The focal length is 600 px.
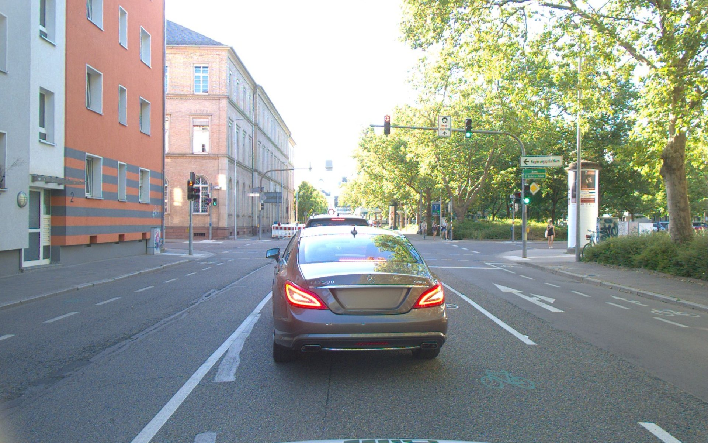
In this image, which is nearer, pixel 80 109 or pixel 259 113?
pixel 80 109

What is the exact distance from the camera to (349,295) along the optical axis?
5.66 meters

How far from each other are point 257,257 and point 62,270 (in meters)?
9.02

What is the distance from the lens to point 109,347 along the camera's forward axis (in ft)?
24.7

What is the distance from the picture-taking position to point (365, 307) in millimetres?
5664

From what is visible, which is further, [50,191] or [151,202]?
[151,202]

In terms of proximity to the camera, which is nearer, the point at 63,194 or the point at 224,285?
the point at 224,285

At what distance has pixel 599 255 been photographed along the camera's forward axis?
21.6m

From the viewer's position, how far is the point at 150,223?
25.4m

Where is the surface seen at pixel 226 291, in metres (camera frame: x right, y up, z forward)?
(-2.95, -1.54, 13.13)

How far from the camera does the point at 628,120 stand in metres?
17.0

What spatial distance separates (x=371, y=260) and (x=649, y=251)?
14.3 m

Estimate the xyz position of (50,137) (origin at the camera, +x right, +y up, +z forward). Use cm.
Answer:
(-895, 221, 1724)

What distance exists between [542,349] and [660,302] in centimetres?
662

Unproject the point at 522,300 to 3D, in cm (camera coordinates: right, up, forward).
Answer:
(325, -157, 1189)

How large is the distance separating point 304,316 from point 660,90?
520 inches

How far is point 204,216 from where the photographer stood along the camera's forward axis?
44.1 meters

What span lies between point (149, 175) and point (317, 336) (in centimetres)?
2186

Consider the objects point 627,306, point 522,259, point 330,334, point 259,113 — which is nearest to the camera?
point 330,334

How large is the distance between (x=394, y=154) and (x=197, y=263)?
4526 cm

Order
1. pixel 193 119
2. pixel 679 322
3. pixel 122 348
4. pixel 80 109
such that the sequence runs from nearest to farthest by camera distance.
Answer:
pixel 122 348
pixel 679 322
pixel 80 109
pixel 193 119

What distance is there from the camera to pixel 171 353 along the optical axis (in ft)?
23.1

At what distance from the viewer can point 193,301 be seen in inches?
454
